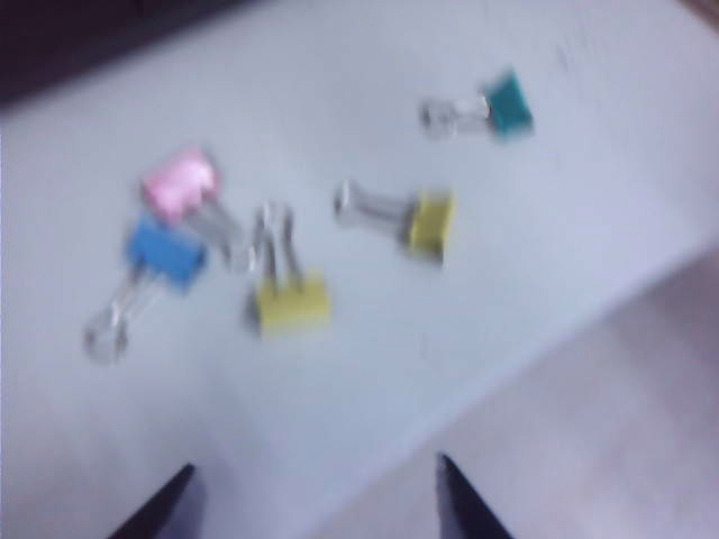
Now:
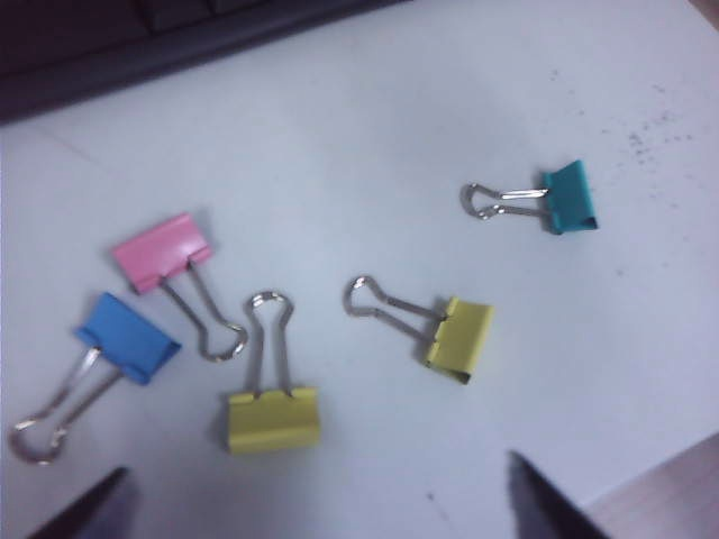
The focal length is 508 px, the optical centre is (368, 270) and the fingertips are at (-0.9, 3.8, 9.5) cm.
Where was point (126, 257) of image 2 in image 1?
[152, 187]
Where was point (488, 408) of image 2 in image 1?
[461, 275]
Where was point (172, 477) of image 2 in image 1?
[219, 356]
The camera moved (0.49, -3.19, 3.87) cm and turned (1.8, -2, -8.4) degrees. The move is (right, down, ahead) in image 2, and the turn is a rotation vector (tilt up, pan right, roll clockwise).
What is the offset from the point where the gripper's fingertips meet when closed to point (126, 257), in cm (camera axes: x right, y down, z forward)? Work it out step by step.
In image 1: (152, 187)
Lens distortion: small
Corrected for the turn = (152, 187) rotated by (-1.8, 2, 8.4) degrees = (187, 176)
Shift in y = 176 − 257 = -81 px
Pixels from centre = 176 − 270 = -94 px
Depth = (focal length × move down − pixels from centre × move ahead) / shift = (508 × (-3.19) − (-94) × 3.87) / (-81) = (-1620.52 − (-363.78)) / (-81) = -1256.74 / (-81) = 15.5 cm
Right of the camera = (x − centre x) × depth / focal length = (126 − 368) × 15.5 / 508 = -7.4 cm
Down from the camera = (y − centre y) × depth / focal length = (257 − 270) × 15.5 / 508 = -0.4 cm
Offset = (right, down, depth) − fingertips = (-7.4, -0.4, 15.5) − (-0.9, 3.8, 9.5) = (-6.5, -4.2, 6.0) cm
Would closing now pinch that exact spot? no
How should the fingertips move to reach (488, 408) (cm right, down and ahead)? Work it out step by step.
In image 1: (461, 275)
Lens distortion: small
Corrected for the turn = (461, 275) rotated by (-1.8, 2, 8.4) degrees = (477, 306)
Shift in y = 306 − 408 = -102 px
Pixels from centre = 306 − 270 = 36 px
Depth = (focal length × move down − pixels from centre × move ahead) / shift = (508 × (-3.19) − 36 × 3.87) / (-102) = (-1620.52 − 139.32) / (-102) = -1759.84 / (-102) = 17.3 cm
Right of the camera = (x − centre x) × depth / focal length = (488 − 368) × 17.3 / 508 = 4.1 cm
Down from the camera = (y − centre y) × depth / focal length = (408 − 270) × 17.3 / 508 = 4.7 cm
Offset = (right, down, depth) − fingertips = (4.1, 4.7, 17.3) − (-0.9, 3.8, 9.5) = (5.0, 0.9, 7.8) cm
Would closing now pinch that exact spot? no
